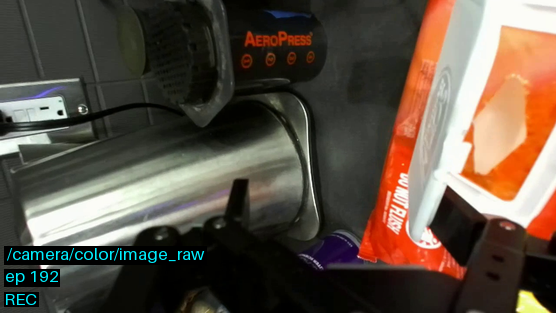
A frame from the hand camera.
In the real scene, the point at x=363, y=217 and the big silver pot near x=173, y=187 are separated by 17.5 centimetres, point to point.
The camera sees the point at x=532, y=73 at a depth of 13.4 centimetres.
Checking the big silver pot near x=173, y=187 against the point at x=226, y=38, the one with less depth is the point at x=226, y=38.
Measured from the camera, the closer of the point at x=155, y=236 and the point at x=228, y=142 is the point at x=155, y=236.
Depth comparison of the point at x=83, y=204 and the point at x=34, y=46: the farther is the point at x=34, y=46.
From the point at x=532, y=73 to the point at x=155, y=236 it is 16.2 centimetres.
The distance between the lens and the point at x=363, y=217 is 30.4 centimetres.
